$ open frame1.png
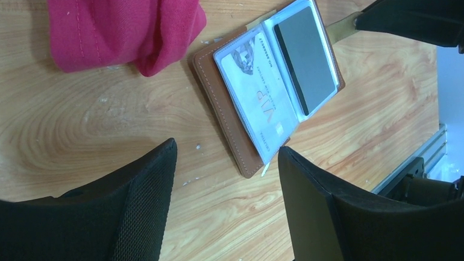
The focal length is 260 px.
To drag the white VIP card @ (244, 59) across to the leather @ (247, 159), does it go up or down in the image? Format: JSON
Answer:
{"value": "down"}
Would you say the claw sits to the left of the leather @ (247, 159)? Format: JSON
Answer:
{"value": true}
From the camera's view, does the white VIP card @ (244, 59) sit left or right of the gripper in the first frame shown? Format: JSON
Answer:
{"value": "right"}
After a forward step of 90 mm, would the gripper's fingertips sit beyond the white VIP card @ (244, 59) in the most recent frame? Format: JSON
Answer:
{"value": true}
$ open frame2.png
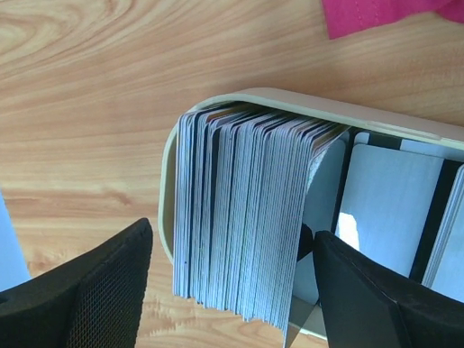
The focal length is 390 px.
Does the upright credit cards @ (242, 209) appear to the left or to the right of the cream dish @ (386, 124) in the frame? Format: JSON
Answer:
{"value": "left"}
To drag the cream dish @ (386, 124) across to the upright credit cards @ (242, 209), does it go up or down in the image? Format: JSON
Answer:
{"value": "down"}
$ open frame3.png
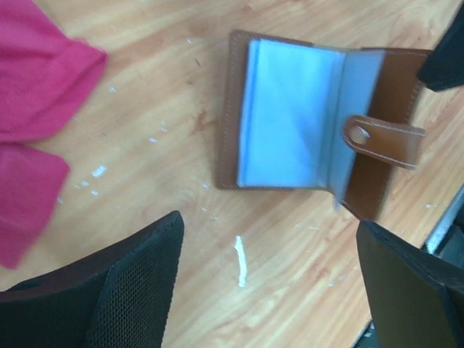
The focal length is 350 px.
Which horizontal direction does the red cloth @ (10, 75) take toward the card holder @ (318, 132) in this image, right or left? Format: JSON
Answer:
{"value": "right"}
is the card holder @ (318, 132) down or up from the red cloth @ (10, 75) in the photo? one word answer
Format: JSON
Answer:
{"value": "down"}
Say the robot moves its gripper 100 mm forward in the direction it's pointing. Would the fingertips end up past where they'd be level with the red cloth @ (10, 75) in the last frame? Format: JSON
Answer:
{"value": true}
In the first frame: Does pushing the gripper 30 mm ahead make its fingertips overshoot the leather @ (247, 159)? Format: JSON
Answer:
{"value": true}
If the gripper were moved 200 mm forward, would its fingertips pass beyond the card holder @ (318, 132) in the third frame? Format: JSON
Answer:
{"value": true}
